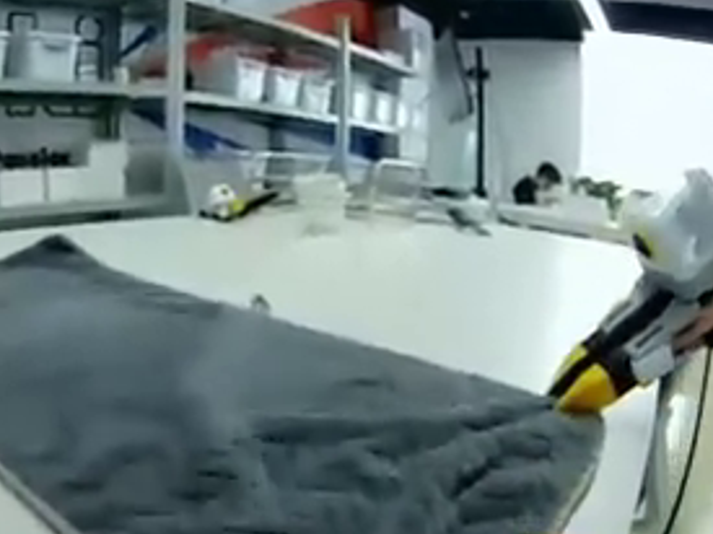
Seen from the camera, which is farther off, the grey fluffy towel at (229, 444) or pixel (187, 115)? That would be pixel (187, 115).
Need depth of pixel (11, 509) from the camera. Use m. It's roughly 0.19 m from the lens.
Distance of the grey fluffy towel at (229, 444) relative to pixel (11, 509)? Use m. roughly 0.12 m
